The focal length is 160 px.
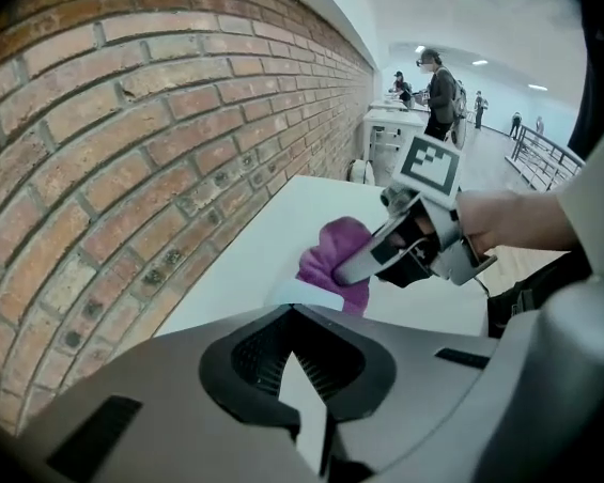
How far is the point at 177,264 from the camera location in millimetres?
281

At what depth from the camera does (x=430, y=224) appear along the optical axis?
0.136 m

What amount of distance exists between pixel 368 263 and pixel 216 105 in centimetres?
39.9

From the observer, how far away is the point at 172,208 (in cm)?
24.3

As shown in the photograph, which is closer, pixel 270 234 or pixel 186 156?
pixel 186 156

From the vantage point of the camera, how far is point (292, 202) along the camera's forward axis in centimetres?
49.5

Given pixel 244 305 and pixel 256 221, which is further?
pixel 256 221

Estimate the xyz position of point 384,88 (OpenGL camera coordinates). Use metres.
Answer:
(1.821, 3.182, -2.391)

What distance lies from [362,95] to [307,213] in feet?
7.271

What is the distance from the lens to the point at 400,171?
13.2cm

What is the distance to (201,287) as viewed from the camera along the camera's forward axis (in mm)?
328

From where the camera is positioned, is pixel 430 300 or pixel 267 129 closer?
pixel 430 300

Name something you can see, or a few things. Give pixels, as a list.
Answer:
- fan (308,295)

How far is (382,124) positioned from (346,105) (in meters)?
0.593

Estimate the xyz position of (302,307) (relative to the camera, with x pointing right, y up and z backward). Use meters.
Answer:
(0.000, -0.043, -0.102)

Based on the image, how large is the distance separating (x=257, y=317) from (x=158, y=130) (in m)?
0.317

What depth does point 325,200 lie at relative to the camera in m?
0.489

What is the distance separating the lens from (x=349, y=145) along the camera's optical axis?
1.313m
